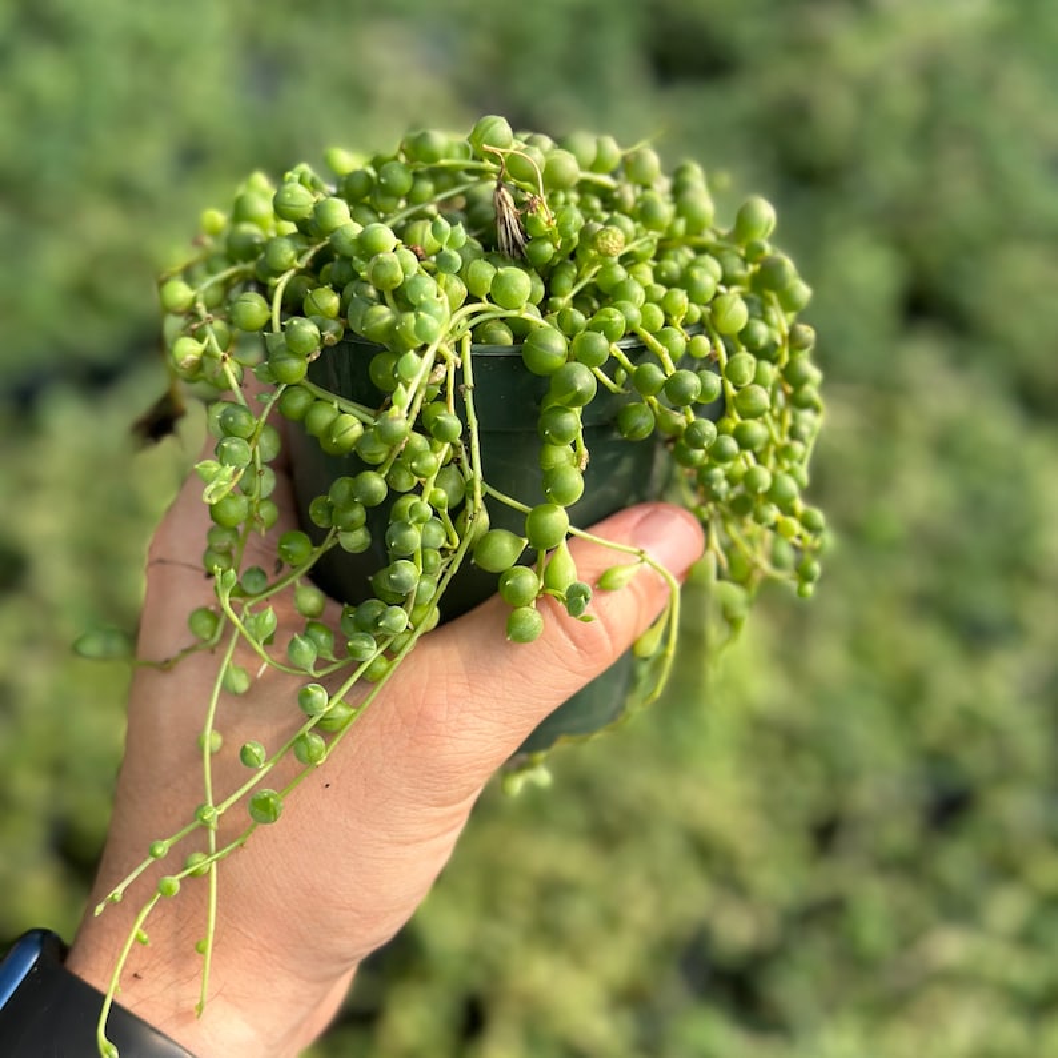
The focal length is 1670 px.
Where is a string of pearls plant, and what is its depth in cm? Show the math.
Pixel: (417, 449)
Edges: (97, 909), (764, 203)
Size in pixels = sqrt((764 - 97)^2 + (909 - 203)^2) = 971 px
Real size ≈ 21.0 cm
Depth = focal length * real size / size in pixels = 1670 * 21.0 / 971 = 36.1 cm
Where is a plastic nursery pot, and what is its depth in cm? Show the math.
Pixel: (505, 475)
Edges: (321, 359), (629, 654)
Size in pixels = sqrt((629 - 321)^2 + (654 - 359)^2) = 426 px
Real size ≈ 9.7 cm
Depth = focal length * real size / size in pixels = 1670 * 9.7 / 426 = 38.0 cm
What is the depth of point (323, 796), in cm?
37.9
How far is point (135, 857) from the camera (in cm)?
40.1
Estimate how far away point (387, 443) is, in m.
0.334
